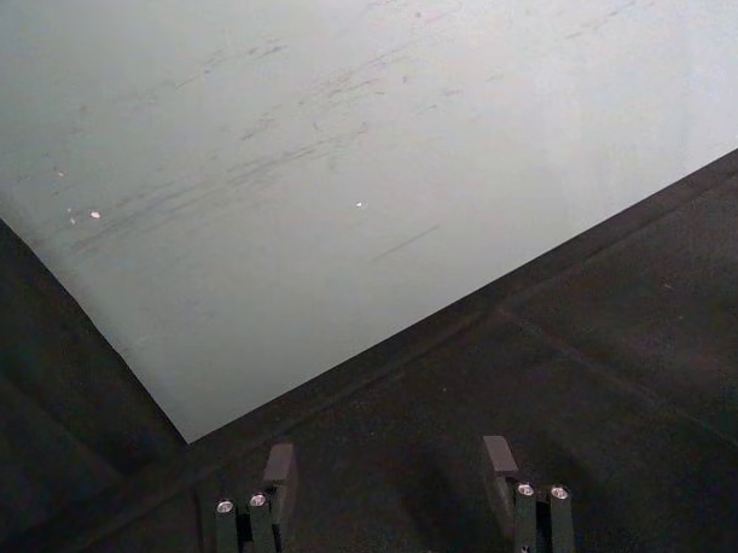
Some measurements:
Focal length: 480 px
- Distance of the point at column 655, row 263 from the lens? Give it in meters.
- Roughly 0.399 m from the viewpoint.
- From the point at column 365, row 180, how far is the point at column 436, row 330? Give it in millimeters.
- The distance is about 345 mm.
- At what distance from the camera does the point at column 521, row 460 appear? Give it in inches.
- The camera is 11.3 in from the point at column 521, row 460.
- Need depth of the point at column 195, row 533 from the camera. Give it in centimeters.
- Roughly 32.5 cm.
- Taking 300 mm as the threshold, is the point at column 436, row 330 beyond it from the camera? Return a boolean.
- True
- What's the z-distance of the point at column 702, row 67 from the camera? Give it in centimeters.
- I'd say 84.8 cm.
